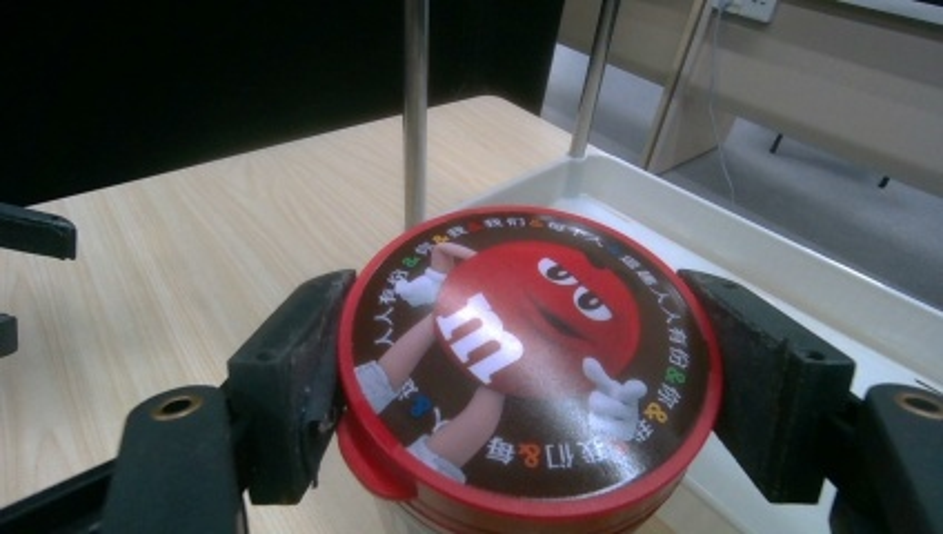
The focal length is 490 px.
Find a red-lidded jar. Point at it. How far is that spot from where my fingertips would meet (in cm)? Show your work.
Where the fingertips would meet: pixel (509, 295), depth ~ 11.2 cm
Red-lidded jar: pixel (532, 359), depth ~ 8.0 cm
Ahead = object depth - fingertip depth = 8.0 - 11.2 = -3.2 cm
Right of the fingertips ~ 0.1 cm
Down from the fingertips ~ 0.9 cm
Distance = sqrt(ahead**2 + right**2 + down**2) = sqrt((-3.2)**2 + 0.1**2 + 0.9**2) = 3.3 cm
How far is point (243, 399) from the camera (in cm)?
6.5
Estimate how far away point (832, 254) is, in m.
1.630
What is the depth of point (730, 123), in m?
2.074
